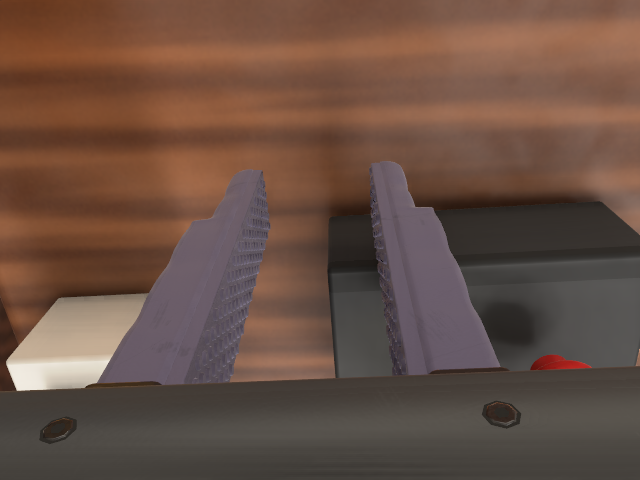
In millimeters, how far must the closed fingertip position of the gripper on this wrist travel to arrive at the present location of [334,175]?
34

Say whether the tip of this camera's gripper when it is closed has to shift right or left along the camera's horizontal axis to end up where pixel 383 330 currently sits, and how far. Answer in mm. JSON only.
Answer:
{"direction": "right", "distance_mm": 25}

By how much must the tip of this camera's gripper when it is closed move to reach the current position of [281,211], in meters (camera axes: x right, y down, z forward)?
(-0.017, 0.004, 0.039)

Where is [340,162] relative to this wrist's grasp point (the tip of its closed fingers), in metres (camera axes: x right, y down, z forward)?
(0.009, -0.017, 0.028)

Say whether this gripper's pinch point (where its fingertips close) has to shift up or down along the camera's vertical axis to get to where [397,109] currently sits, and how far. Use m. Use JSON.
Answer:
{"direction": "up", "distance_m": 0.037}

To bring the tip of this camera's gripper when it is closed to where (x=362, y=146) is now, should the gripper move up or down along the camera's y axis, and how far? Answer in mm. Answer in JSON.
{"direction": "up", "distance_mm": 23}

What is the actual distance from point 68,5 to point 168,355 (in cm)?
16.9

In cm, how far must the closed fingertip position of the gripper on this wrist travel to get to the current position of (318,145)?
3.4

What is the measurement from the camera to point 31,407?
0.257ft

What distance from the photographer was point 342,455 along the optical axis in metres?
0.07

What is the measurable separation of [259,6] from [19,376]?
0.584 ft

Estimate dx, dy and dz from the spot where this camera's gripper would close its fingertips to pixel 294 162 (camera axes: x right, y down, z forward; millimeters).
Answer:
(-10, -17, 29)

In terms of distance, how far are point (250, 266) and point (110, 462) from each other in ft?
0.34

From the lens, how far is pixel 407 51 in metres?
0.21

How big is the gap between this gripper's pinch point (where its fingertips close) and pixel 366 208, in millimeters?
43

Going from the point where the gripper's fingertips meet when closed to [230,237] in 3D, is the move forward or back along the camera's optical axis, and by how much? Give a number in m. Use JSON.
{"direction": "back", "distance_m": 0.056}

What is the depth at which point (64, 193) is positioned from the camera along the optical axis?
0.805 ft

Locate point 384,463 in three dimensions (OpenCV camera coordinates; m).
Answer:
(0.008, 0.026, 0.065)

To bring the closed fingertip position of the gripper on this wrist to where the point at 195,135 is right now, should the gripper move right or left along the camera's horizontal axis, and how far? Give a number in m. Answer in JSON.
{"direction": "left", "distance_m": 0.052}

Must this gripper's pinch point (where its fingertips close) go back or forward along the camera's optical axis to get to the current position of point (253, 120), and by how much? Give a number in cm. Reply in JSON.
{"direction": "forward", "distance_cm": 2.1}
